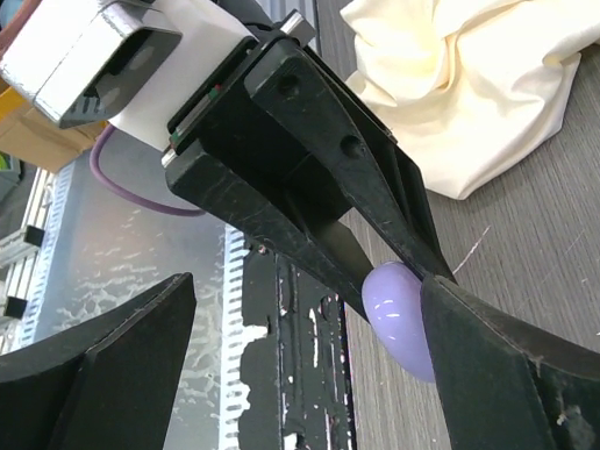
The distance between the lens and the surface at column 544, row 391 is 6.9 cm.
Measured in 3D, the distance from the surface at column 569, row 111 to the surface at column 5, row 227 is 325.0 cm.
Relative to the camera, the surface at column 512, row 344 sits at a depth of 8.4 cm.
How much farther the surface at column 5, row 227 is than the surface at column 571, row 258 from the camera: 257.3 cm.
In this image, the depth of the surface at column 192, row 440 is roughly 40.8 cm.
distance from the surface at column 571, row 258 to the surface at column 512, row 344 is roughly 25.4 cm
